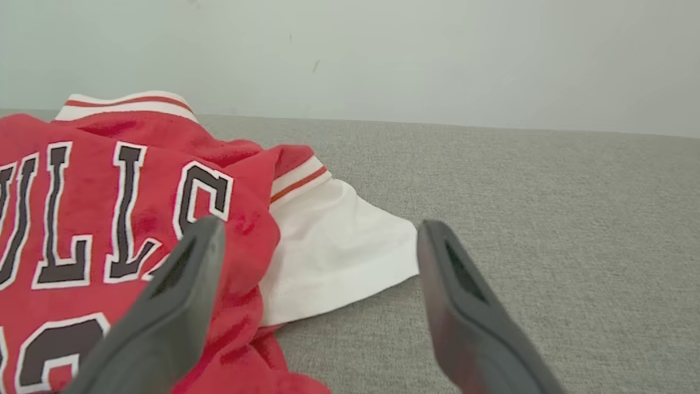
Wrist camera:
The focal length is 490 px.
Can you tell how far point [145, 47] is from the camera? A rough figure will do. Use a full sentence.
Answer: The picture puts point [145, 47] at a depth of 24 in.
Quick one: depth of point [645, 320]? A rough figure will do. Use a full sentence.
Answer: The picture puts point [645, 320] at a depth of 9 in.
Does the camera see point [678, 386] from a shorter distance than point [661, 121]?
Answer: Yes
